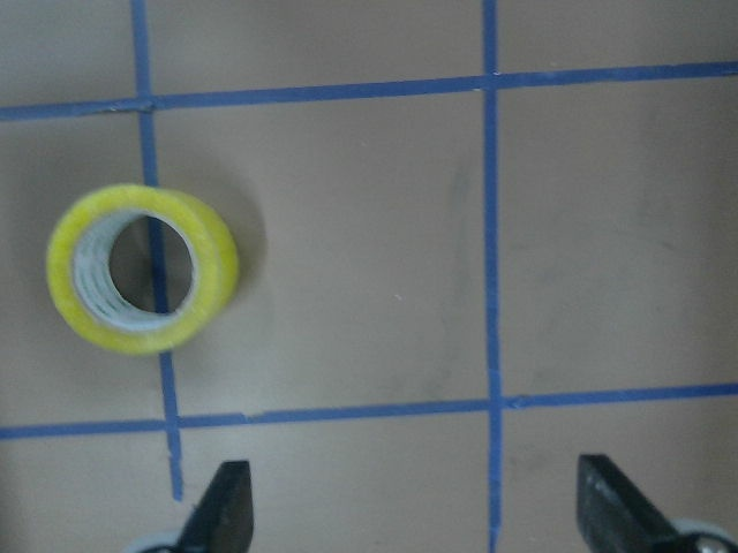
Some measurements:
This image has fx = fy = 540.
[request] For this image, determine the depth of the spot at (565, 48). (in inches) A rough figure will do. Tell me briefly.
[reply] Roughly 15 inches from the viewpoint.
[request] how far is it the spot at (656, 371) to the spot at (333, 152)
(in inches) A rough figure will do. Tell me briefly.
[reply] About 12 inches, straight-line.
[request] Estimate, in the real 3D scene, the distance from the spot at (565, 48) to the spot at (449, 341). (in inches) A rough figure will do. Tell me briefly.
[reply] 9 inches
[request] How much distance separates the camera from the spot at (656, 371)? (in inches) A rough figure will do. Tell me briefly.
[reply] Roughly 16 inches.
[request] Range to the spot at (548, 221)? (in inches) A rough figure will do. Answer in a sentence.
[reply] It's 15 inches away.
